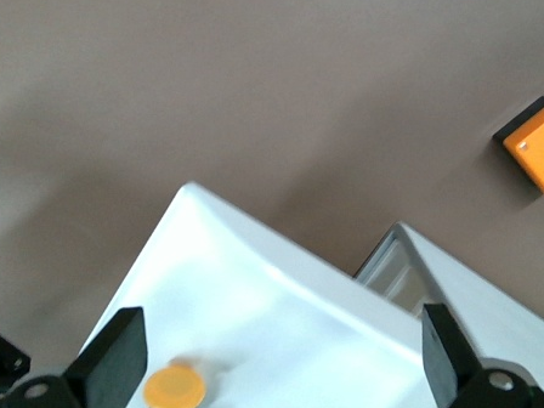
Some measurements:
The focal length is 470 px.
1. Distance, please: fingertips to the orange-yellow cap at [175, 389]. I need it in mm.
184
